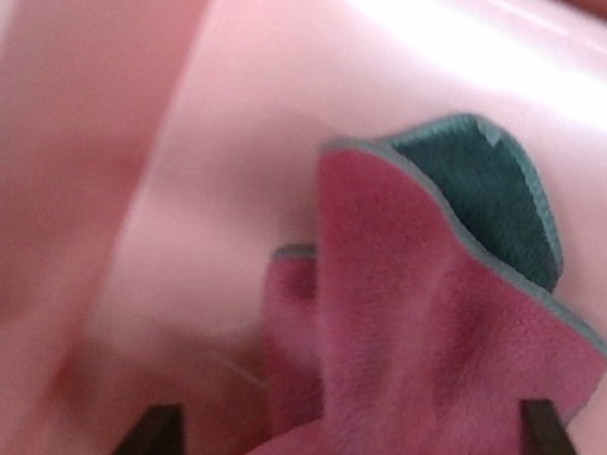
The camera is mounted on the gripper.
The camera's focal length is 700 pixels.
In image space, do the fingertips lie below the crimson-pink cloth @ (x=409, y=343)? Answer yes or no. Yes.
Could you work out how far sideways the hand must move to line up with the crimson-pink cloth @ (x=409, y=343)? Approximately 14 millimetres right.
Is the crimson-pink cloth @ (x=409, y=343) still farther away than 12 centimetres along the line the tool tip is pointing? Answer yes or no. no
